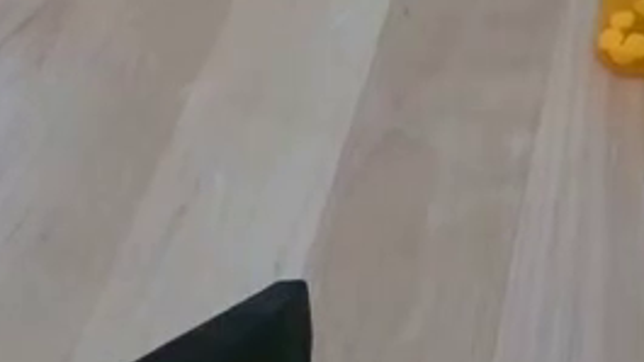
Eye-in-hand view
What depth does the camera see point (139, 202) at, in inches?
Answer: 8.2in
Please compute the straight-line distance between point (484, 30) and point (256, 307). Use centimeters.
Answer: 13.5cm
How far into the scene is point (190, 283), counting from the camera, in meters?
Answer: 0.192m
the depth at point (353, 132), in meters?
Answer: 0.204m
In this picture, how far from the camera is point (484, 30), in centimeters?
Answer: 21.1cm
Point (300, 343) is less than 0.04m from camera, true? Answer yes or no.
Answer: no
